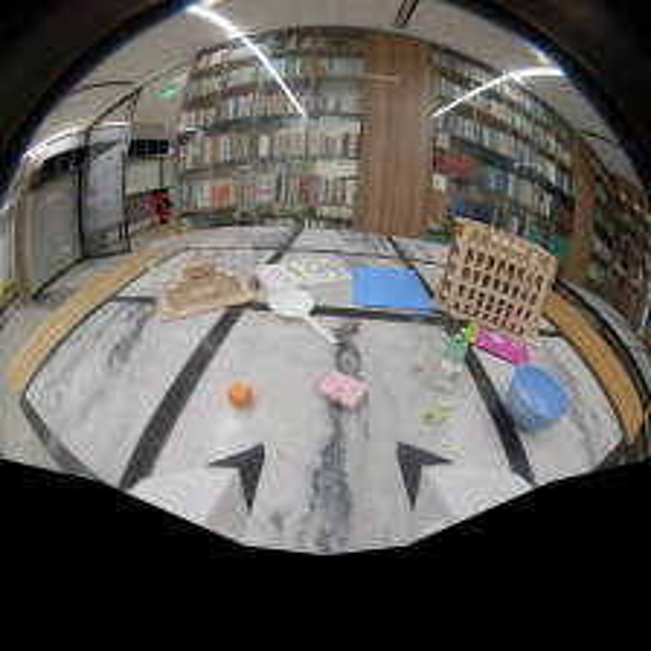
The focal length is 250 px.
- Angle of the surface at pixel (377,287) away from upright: 87 degrees
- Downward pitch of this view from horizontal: 32 degrees
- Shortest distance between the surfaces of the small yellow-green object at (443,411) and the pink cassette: 10 centimeters
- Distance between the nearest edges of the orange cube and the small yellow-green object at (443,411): 27 centimeters
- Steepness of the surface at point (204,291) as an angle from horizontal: 85 degrees
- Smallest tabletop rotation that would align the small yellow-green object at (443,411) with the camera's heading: 76 degrees
